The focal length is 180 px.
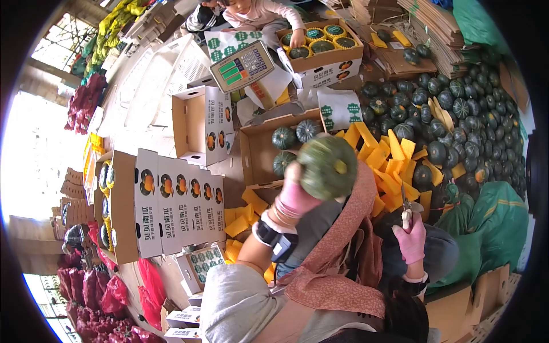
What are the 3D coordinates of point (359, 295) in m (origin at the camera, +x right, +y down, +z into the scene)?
(0.141, 0.194, 0.202)

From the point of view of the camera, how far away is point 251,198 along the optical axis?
0.823 metres

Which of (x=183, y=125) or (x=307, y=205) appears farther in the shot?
(x=183, y=125)

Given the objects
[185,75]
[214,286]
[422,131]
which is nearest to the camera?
[214,286]

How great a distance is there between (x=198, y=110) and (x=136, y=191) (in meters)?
0.550

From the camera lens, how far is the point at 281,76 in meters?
0.855

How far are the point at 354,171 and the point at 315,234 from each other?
7.61 inches

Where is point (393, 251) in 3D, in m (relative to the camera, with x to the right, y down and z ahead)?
(0.389, 0.249, 0.416)

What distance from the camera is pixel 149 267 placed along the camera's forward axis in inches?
36.38

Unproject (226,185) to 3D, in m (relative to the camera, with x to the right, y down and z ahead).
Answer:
(-0.235, 0.062, 0.906)

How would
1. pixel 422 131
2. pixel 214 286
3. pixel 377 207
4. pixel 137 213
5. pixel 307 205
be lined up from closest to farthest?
pixel 214 286
pixel 307 205
pixel 137 213
pixel 377 207
pixel 422 131

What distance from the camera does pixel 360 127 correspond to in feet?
2.094

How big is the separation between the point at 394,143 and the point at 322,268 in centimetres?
54.4

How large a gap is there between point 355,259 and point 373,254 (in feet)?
0.185

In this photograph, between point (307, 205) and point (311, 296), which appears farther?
point (307, 205)

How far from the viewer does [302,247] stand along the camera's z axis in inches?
15.81

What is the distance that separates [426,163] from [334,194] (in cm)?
67.5

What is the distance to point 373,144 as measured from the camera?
600 millimetres

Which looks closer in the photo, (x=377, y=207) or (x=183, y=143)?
(x=377, y=207)

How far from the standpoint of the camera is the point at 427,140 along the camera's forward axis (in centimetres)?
56.4

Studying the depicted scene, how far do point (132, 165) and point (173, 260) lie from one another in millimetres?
832

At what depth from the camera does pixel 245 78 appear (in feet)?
1.925

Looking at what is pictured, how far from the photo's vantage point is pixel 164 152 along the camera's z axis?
111.1 centimetres
